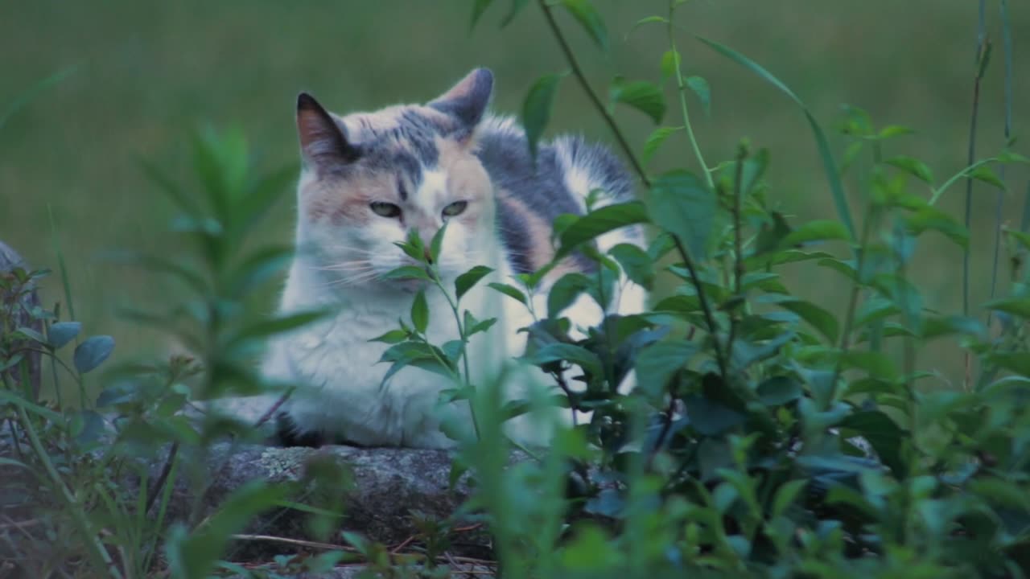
The cat located at column 422, row 198 and the gray rock located at column 356, row 490 sit about 252 mm from each other.
The true width of the cat located at column 422, row 198 is 200 mm.
Looking at the gray rock located at column 356, row 490 and the tall grass blade located at column 815, row 131, what sits nearer the lens is the tall grass blade.
